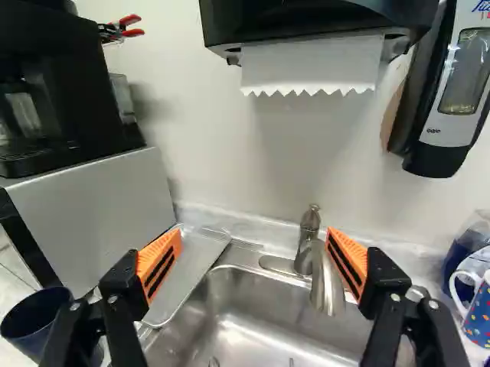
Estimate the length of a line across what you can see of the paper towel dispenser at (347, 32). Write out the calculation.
Physical span ≈ 26.7 cm
Opposite edges: (204, 32), (426, 32)
Apparent span = 426 - 204 = 222 px
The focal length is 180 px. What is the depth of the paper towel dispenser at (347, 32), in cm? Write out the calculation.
Depth = focal length × physical span / apparent span = 180 × 26.7 / 222 = 21.6 cm
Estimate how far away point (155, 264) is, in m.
0.131
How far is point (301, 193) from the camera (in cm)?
51.7
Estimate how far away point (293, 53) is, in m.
0.239
